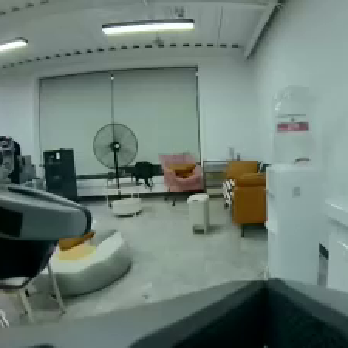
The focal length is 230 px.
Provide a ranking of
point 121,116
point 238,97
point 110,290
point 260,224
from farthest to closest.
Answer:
point 121,116 → point 238,97 → point 260,224 → point 110,290

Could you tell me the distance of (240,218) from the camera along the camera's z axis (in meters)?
2.341

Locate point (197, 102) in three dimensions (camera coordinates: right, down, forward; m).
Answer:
(0.413, -1.410, 4.571)

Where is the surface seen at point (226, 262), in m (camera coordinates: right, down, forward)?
(0.417, 0.763, 1.919)

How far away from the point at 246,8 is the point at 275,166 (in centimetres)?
240.1

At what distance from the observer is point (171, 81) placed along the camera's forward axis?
461.2cm

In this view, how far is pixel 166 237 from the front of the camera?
2666 mm

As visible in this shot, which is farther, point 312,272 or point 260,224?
point 260,224

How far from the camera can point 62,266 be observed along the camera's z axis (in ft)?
5.664

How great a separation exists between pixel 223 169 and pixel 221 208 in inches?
44.86

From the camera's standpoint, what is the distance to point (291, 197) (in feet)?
3.987

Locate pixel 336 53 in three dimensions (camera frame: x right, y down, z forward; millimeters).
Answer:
(1083, -881, 1249)

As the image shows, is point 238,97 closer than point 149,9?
No

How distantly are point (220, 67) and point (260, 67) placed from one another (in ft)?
3.455

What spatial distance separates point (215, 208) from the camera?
140.05 inches

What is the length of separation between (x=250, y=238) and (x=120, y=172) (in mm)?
3118

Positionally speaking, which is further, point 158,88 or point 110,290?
point 158,88

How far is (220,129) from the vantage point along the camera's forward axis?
446.4 centimetres

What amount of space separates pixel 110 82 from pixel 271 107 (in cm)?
337.1

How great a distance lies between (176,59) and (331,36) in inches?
141.31

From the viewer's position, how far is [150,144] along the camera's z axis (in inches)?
191.04

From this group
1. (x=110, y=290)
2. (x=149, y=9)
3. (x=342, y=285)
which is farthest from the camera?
(x=149, y=9)

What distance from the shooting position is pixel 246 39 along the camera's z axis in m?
3.777
